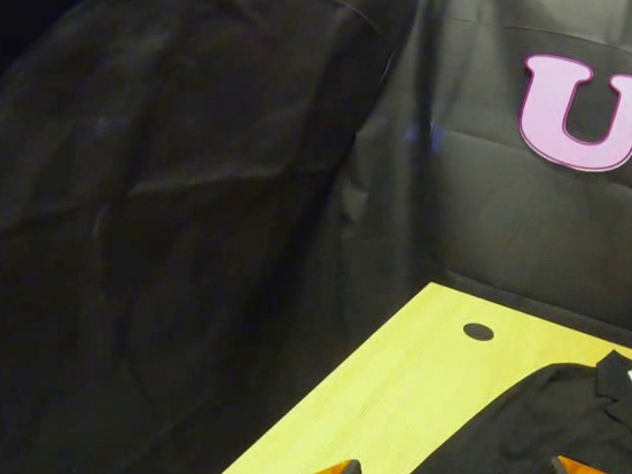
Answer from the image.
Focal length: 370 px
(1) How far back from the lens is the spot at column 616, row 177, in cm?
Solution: 55.6 centimeters
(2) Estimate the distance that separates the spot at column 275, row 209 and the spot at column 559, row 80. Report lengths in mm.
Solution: 660 millimeters
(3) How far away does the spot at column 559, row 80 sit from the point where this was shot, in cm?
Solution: 60.9 centimeters
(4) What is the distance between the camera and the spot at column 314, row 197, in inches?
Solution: 29.0 inches
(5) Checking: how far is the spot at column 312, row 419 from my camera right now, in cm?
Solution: 33.0 centimeters
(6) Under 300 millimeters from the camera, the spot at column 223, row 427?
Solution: No
